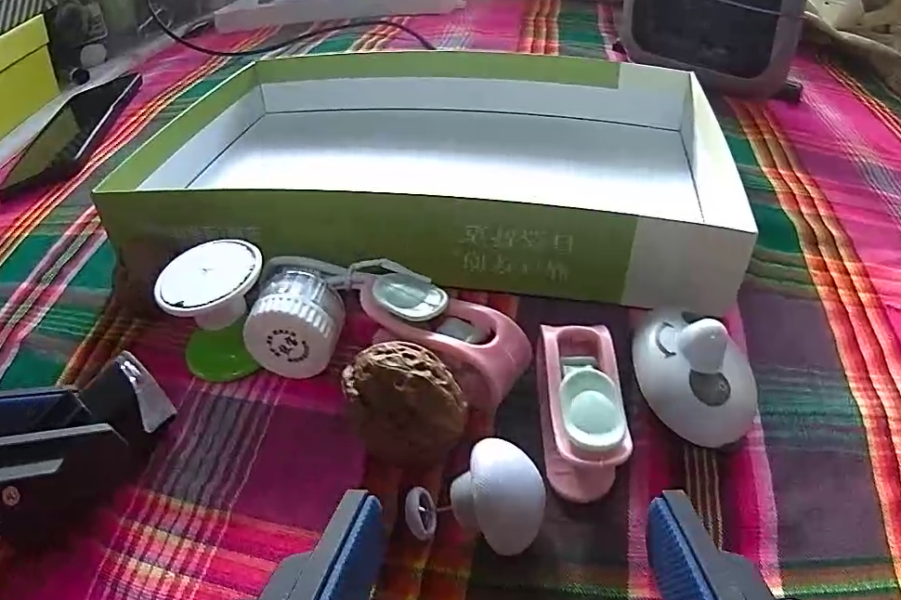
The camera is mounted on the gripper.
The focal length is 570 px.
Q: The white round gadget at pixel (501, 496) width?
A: 0.020 metres
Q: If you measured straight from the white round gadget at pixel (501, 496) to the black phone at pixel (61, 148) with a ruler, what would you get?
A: 0.380 metres
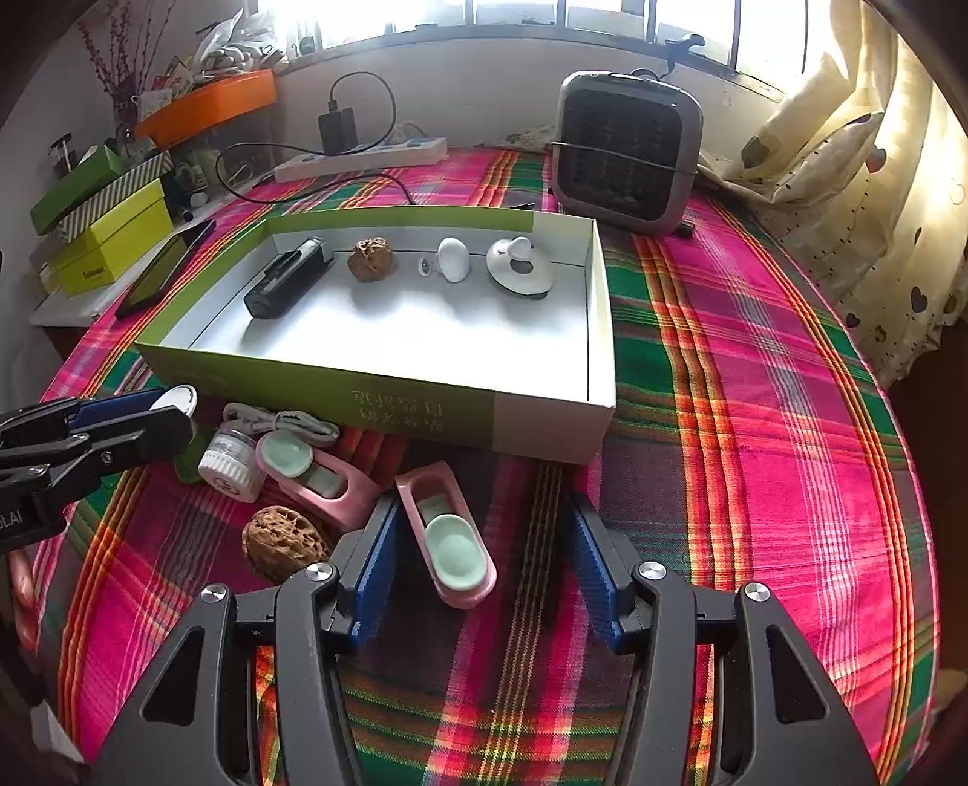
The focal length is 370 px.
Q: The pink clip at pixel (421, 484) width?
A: 0.017 metres
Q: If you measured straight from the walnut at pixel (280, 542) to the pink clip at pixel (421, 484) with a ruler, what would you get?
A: 0.048 metres
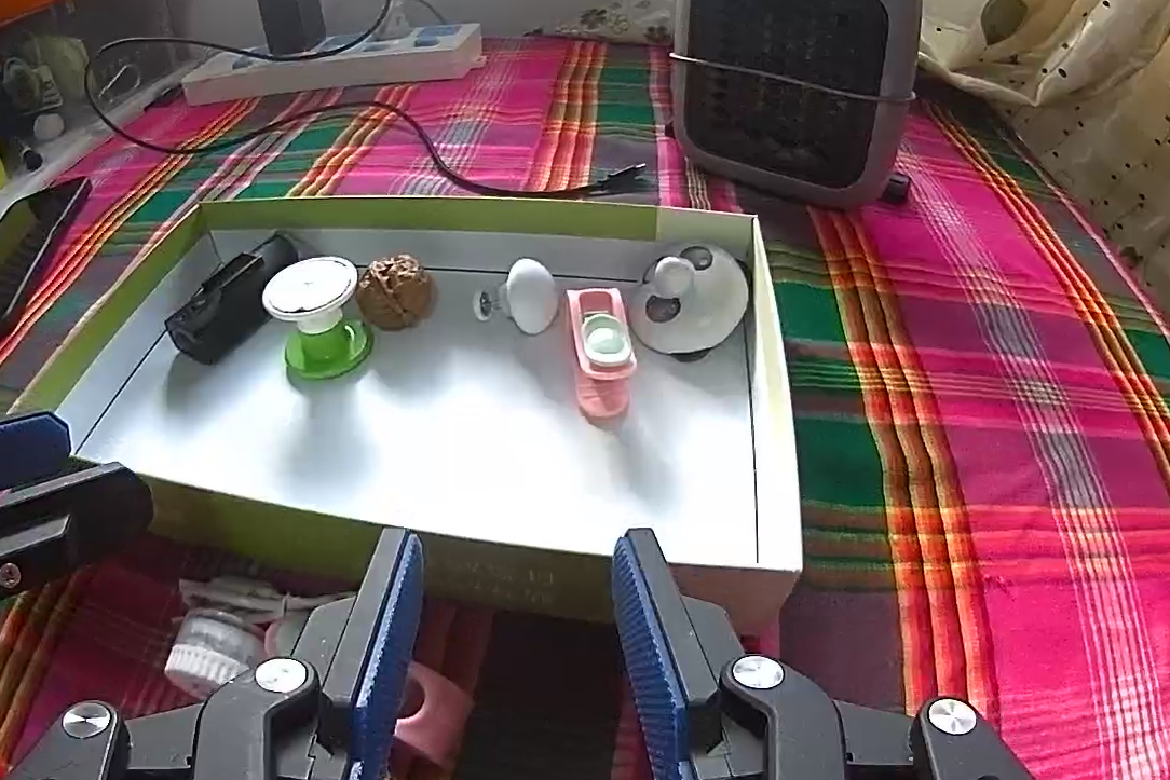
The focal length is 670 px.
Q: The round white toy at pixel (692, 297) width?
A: 0.037 metres
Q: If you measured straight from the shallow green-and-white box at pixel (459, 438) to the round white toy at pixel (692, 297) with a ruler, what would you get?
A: 0.092 metres
